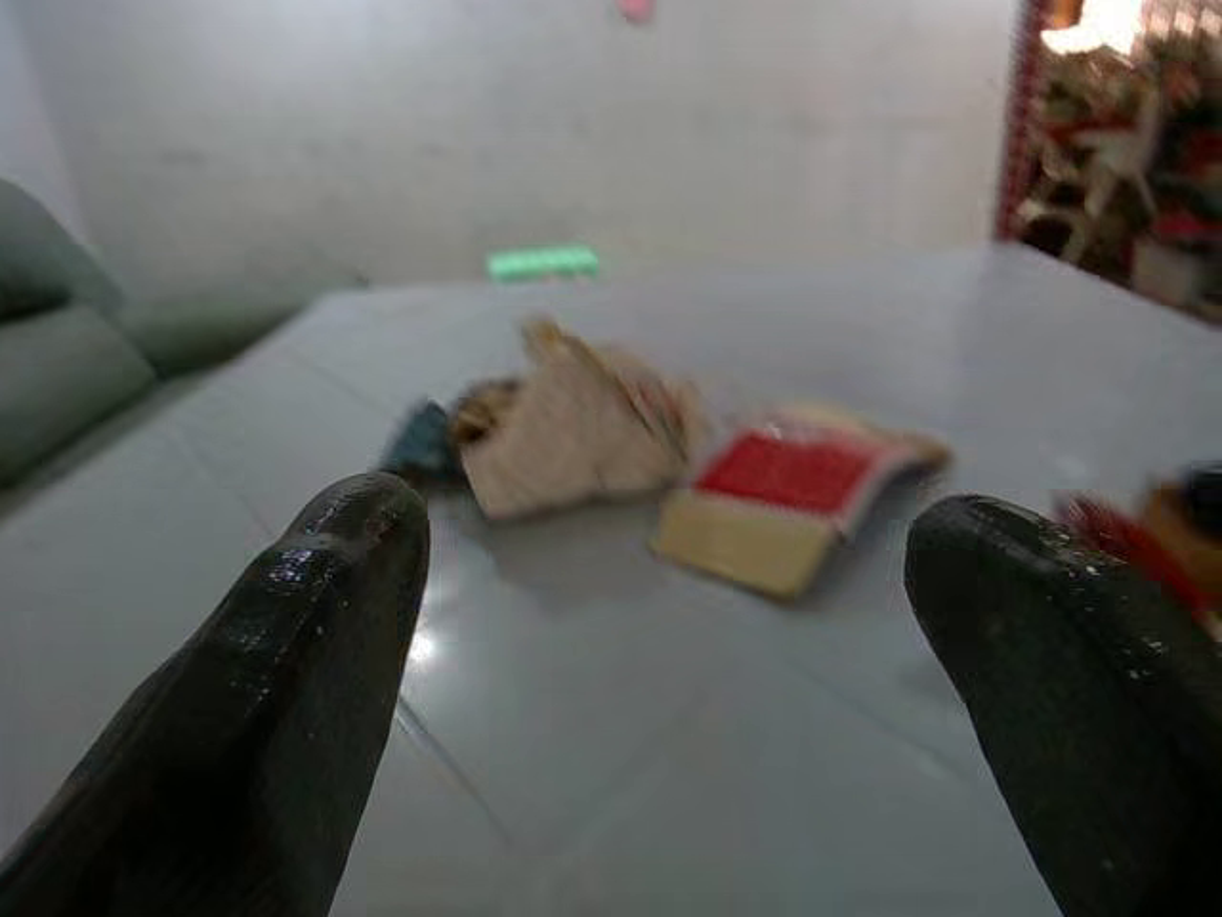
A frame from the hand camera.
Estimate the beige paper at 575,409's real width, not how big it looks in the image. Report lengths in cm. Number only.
12.0
